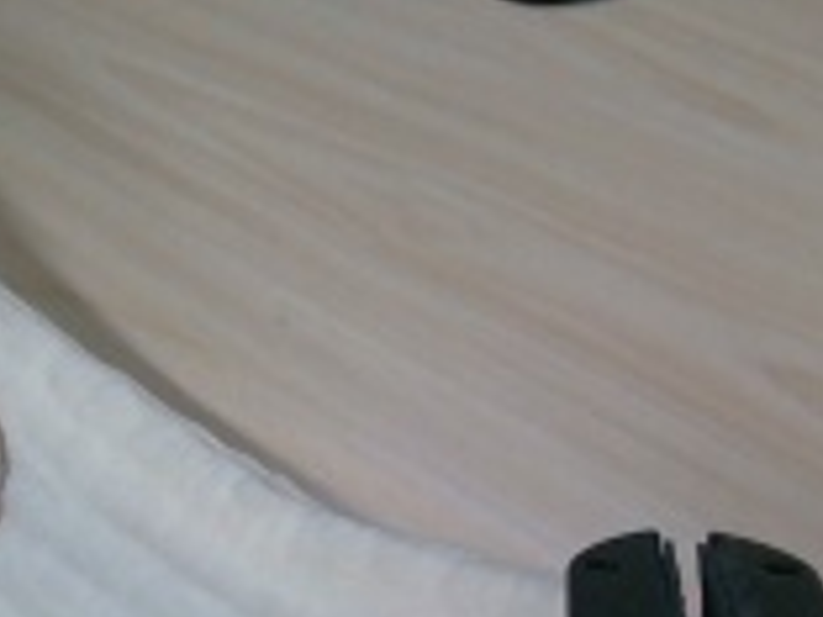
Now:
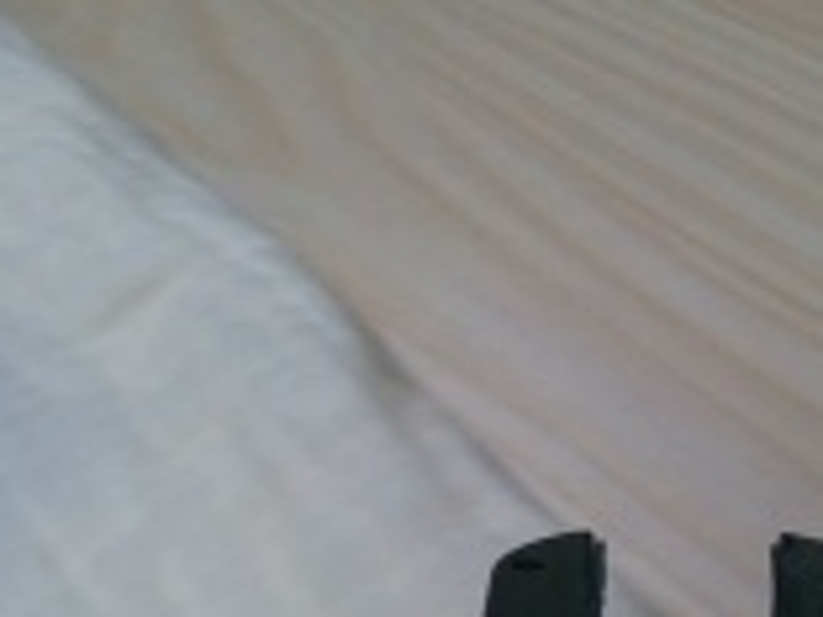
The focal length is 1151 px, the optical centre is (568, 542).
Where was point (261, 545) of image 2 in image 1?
out of view
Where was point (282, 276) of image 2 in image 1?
out of view
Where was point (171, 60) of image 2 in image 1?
out of view
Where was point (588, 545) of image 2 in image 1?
on the gripper
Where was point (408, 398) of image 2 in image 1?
out of view
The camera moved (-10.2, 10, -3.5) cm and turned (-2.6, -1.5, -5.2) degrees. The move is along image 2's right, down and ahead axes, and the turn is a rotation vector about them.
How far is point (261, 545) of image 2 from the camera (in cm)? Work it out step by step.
Same point in image 1: out of view, so can't triangulate
Depth by eye ≈ 15.5 cm
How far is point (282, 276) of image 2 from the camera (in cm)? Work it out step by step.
Same point in image 1: out of view, so can't triangulate
Depth by eye ≈ 18.2 cm
